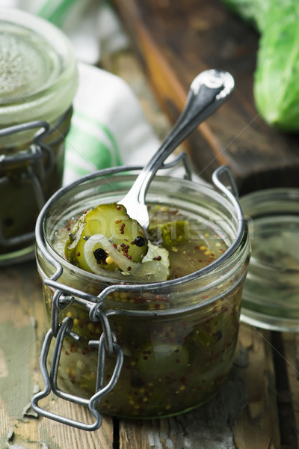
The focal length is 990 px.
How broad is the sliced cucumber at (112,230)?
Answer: 3.5 centimeters
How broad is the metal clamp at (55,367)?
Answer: 3.4 centimeters
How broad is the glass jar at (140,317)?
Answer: 9.3 centimeters
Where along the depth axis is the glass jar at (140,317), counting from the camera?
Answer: 43.4 centimeters
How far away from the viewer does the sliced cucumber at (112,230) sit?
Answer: 44.0 centimeters
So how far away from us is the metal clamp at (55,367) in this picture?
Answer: 43.8 centimeters
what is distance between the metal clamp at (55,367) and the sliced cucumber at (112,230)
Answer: 6.5 centimeters
